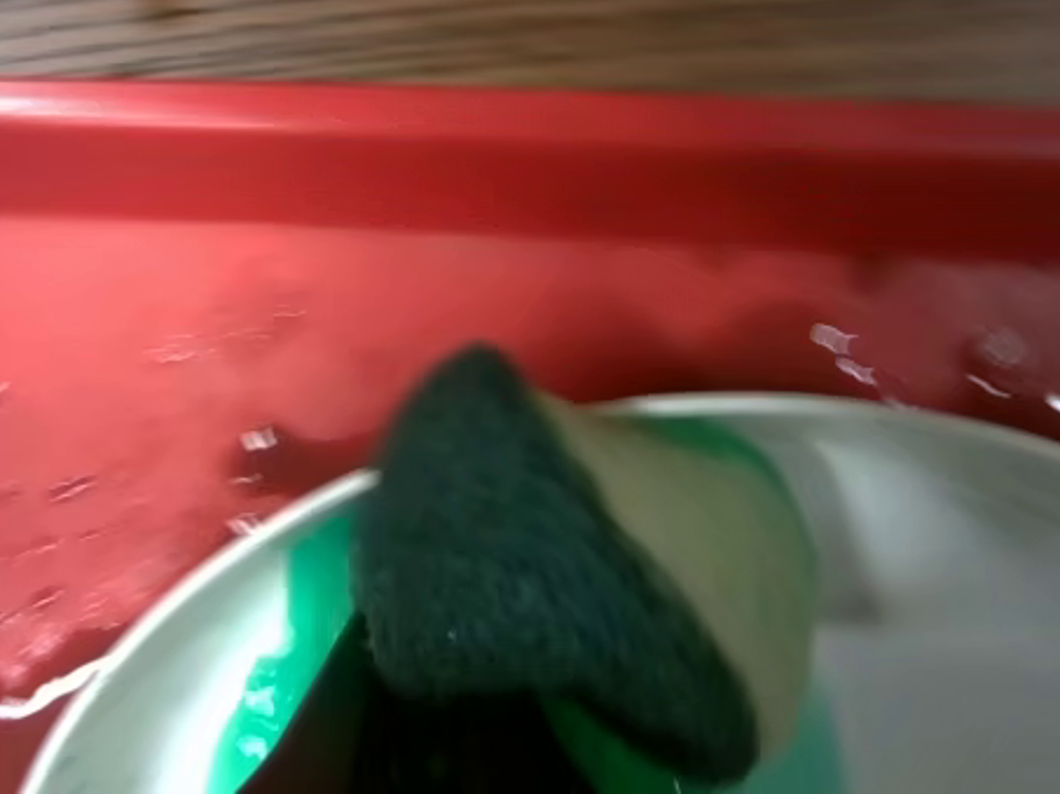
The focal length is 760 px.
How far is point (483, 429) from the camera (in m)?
0.087
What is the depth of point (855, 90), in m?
0.088
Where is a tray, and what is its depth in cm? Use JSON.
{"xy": [73, 303], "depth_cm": 10.0}
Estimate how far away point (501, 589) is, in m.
0.081
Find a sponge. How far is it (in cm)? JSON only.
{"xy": [581, 556], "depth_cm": 8.2}
